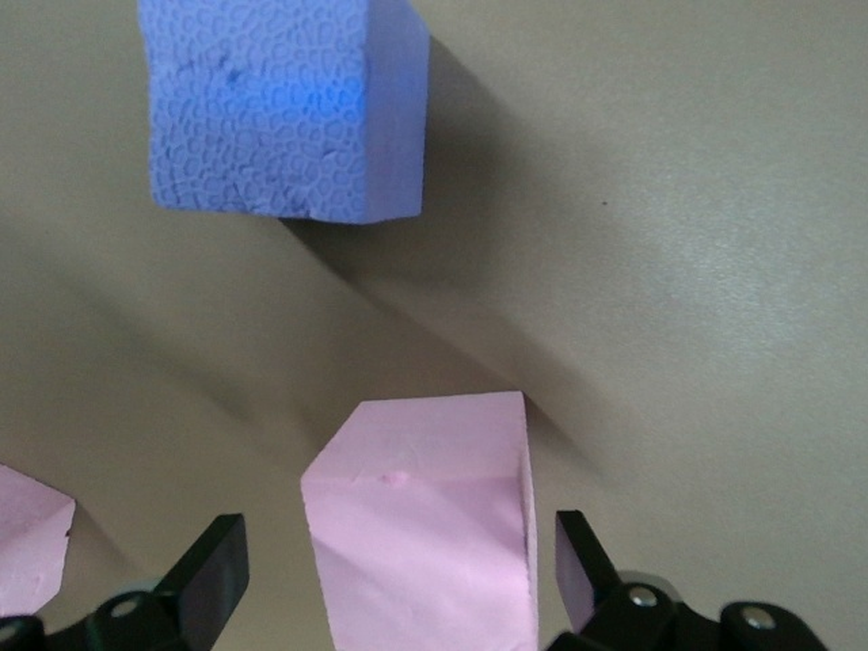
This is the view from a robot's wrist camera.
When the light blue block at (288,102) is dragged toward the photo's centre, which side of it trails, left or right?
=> Left
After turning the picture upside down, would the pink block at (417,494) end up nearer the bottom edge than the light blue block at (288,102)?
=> No
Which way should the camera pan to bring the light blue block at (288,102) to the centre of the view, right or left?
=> Left
